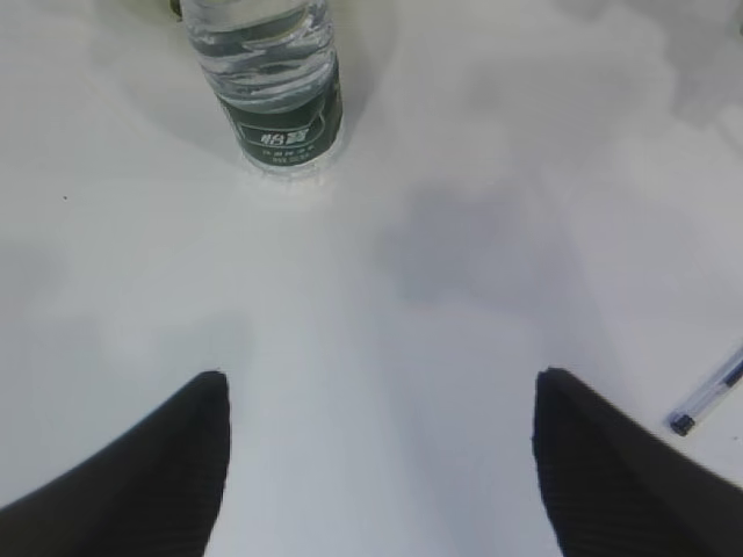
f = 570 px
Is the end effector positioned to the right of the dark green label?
yep
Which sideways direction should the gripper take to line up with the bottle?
left
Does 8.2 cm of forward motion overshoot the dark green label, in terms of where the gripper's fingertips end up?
nope
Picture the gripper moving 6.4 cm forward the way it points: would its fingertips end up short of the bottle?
yep
